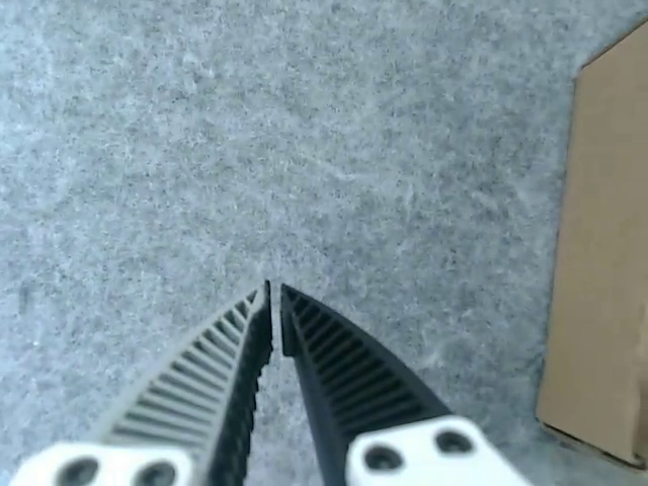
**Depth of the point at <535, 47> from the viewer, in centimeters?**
Approx. 18.1 cm

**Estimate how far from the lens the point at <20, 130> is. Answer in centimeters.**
Approx. 16.9 cm

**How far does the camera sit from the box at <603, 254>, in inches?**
Approx. 6.2 in

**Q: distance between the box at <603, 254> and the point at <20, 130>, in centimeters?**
Approx. 21.4 cm

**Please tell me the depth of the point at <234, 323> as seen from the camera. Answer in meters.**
Approx. 0.117 m

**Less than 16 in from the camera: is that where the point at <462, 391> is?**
Yes

